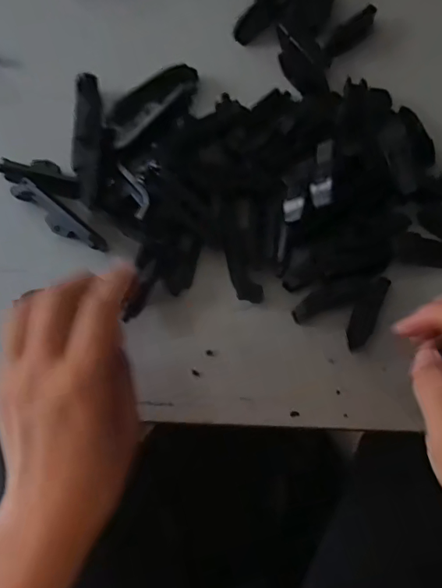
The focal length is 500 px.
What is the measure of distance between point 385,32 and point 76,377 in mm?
363

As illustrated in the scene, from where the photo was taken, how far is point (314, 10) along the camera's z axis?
1.365 feet

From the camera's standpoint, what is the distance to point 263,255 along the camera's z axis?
1.085 feet

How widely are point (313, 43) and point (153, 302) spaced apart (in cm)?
23.4

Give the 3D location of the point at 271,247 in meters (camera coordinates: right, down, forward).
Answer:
(0.033, -0.029, 0.334)

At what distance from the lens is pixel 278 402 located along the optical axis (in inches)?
12.54

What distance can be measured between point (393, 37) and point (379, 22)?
0.65 inches

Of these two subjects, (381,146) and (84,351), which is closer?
(84,351)

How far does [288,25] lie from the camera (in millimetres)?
413

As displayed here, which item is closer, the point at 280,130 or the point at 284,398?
the point at 284,398

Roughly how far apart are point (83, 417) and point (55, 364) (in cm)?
2.8

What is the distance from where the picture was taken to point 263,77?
396mm

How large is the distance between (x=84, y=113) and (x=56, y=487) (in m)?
0.268

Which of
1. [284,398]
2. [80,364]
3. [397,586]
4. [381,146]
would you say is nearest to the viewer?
[80,364]

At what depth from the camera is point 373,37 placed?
1.366 ft

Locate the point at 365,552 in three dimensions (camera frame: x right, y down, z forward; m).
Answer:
(0.128, 0.230, 0.427)

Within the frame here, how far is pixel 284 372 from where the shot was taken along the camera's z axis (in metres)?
0.325

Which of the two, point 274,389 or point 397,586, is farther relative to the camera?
point 397,586

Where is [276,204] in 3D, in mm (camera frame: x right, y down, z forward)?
(37, -59, 345)

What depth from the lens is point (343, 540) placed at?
437mm

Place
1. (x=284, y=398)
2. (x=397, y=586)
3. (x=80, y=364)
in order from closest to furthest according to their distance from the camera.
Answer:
(x=80, y=364) → (x=284, y=398) → (x=397, y=586)

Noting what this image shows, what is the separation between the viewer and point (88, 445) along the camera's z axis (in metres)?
0.229

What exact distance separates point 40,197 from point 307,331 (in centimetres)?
19.8
